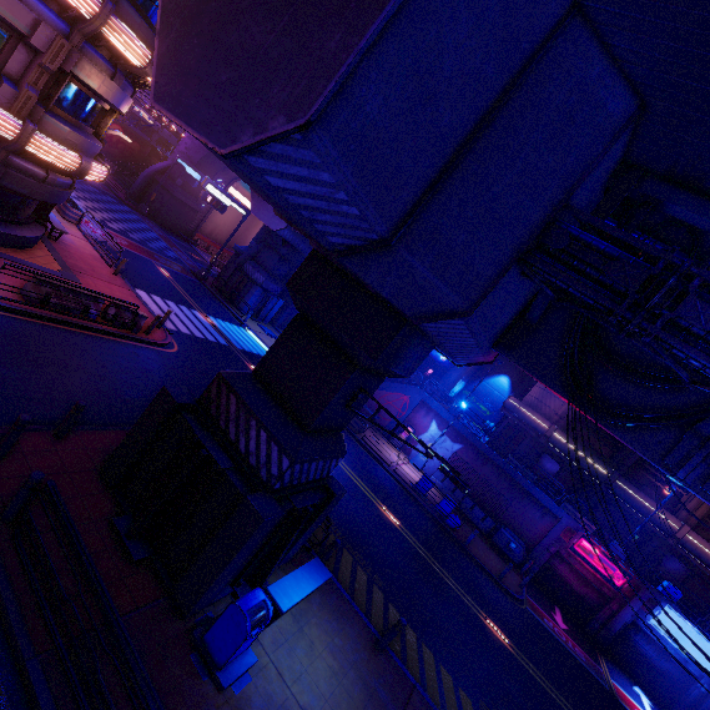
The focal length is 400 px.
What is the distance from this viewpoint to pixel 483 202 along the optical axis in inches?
266

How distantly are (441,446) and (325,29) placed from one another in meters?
29.3

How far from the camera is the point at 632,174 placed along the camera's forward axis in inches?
320

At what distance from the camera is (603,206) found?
8.23 m

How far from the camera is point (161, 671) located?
22.8ft

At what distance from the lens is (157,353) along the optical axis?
17.2 meters

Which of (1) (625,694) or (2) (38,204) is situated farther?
(1) (625,694)

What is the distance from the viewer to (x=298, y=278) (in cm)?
910

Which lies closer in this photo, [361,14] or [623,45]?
[361,14]

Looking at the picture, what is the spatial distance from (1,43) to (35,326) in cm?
898

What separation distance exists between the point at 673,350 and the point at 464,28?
562cm

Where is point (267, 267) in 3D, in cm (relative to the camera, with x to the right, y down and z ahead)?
(-761, -760, 3418)

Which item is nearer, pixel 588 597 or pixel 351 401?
pixel 351 401

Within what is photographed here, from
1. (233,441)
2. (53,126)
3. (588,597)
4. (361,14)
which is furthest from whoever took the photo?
(588,597)

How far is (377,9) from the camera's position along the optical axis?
3849 millimetres

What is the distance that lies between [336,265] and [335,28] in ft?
15.7

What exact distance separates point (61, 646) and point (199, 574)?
90.7 inches

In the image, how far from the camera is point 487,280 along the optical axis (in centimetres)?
721

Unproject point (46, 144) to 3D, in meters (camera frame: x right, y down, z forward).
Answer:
(-10.79, -7.38, 13.51)

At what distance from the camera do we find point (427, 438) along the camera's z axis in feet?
102

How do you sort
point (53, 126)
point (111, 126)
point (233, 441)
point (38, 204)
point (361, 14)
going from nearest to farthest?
1. point (361, 14)
2. point (233, 441)
3. point (53, 126)
4. point (38, 204)
5. point (111, 126)

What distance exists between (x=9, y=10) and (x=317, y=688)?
20.0 meters

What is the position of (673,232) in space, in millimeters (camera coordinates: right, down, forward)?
(6821, -2640, 8652)
